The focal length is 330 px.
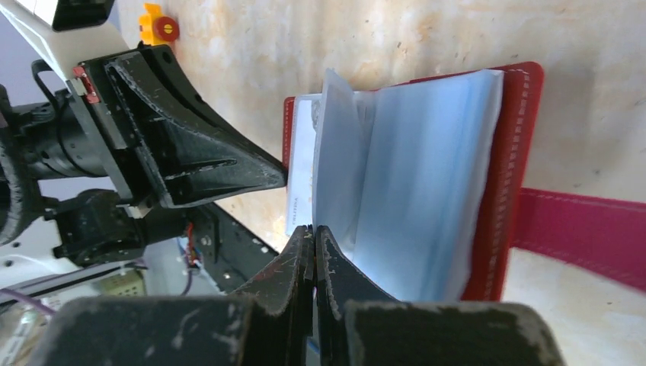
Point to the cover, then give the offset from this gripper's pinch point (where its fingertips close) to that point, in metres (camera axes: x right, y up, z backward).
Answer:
[506,175], offset (0.075, 0.024, 0.023)

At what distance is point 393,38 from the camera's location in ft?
0.62

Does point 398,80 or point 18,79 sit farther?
point 18,79

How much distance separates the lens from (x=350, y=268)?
93 millimetres

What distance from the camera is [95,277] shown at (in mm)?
715

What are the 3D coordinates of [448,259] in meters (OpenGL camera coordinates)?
(0.052, -0.031, -0.136)

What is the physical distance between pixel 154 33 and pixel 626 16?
0.42 metres

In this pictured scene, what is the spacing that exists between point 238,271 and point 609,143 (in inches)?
14.26

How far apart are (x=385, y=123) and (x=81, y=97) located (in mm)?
168

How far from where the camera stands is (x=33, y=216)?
250mm

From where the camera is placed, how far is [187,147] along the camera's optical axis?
215 millimetres

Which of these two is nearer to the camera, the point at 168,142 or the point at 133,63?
the point at 133,63

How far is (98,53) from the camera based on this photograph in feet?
0.67

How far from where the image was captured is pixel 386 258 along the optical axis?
16.2 cm

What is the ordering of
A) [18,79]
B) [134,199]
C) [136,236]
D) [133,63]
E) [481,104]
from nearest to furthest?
[481,104] < [133,63] < [134,199] < [136,236] < [18,79]

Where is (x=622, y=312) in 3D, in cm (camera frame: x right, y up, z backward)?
(12.6, -5.3, -13.7)

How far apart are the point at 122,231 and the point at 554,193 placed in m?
0.42

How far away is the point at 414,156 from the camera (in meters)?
0.15
